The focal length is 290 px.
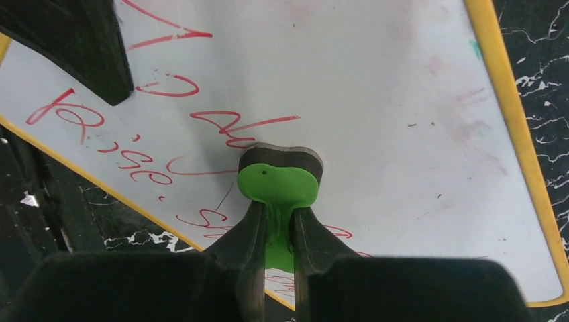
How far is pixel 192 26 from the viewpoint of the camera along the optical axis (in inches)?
4.05

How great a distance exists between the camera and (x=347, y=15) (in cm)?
9.4

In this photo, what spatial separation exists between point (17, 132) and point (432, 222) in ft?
0.762

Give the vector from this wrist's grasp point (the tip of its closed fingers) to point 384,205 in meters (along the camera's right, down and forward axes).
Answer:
(0.061, 0.005, 0.007)

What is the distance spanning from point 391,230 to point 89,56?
0.168 m

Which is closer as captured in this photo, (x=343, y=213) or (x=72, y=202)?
(x=343, y=213)

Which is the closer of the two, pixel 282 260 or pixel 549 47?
pixel 282 260

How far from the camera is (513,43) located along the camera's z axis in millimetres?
276

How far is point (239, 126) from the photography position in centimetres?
13.1

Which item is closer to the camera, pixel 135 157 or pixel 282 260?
pixel 282 260

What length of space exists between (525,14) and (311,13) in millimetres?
295

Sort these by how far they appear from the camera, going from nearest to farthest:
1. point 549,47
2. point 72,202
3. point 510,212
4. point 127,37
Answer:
1. point 127,37
2. point 510,212
3. point 72,202
4. point 549,47

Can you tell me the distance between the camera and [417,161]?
0.437 ft

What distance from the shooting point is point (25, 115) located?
146 mm

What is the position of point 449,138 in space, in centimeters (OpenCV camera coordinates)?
(7.0, -1.1, 12.3)

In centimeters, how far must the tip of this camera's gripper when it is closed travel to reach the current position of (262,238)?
6.0

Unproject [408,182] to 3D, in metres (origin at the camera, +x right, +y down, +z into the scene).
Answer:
(0.061, 0.009, 0.143)

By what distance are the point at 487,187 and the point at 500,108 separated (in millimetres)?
46

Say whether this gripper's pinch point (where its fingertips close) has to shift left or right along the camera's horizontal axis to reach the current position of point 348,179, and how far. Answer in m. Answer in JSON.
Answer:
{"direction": "right", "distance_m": 0.040}

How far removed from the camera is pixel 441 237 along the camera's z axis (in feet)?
0.549

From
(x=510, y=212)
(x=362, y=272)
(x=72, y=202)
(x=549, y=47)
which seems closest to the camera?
(x=362, y=272)

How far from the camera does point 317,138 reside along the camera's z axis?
130 mm

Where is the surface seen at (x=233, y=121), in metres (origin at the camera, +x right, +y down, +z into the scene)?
(-0.023, -0.019, 0.129)

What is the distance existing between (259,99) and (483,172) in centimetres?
11.0

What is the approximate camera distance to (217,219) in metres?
0.188

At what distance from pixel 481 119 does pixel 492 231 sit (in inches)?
3.19

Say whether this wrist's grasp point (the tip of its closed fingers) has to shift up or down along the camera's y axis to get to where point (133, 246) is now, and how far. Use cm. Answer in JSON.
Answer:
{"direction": "down", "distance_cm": 5.1}
